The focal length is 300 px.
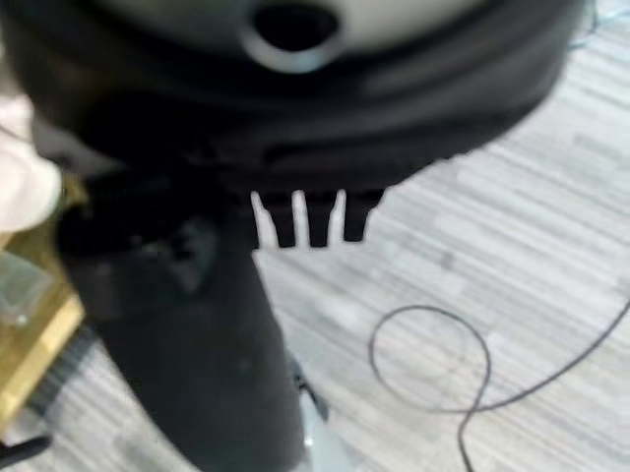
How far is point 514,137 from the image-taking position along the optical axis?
601 mm

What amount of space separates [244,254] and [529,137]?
2.390ft

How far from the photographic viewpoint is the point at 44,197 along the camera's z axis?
0.959ft

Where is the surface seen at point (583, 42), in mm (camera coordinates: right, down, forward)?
(578, -436, 622)

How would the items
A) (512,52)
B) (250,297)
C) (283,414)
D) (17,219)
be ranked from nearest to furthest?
(512,52), (250,297), (283,414), (17,219)

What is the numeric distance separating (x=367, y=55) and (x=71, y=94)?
2.36 inches

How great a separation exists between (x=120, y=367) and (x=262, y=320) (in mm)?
33

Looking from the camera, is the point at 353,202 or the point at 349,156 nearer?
the point at 349,156

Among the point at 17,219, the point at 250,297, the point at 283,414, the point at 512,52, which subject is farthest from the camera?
the point at 17,219

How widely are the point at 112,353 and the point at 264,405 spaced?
0.148ft

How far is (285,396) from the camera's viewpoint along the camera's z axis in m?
0.096

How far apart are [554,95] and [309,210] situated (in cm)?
75.3

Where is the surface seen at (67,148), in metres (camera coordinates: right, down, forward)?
(-0.057, -0.022, 0.068)

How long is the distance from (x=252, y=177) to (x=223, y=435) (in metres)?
0.075

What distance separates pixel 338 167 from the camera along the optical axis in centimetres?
6.4

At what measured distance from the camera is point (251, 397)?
0.274ft

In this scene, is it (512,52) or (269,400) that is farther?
(269,400)

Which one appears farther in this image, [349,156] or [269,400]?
[269,400]

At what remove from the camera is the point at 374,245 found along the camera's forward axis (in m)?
0.576

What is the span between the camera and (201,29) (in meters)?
0.052

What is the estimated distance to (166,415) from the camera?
0.079 m

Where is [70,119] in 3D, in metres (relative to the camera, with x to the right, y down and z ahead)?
(-0.052, -0.027, 0.063)

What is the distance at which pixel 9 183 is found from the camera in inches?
11.20
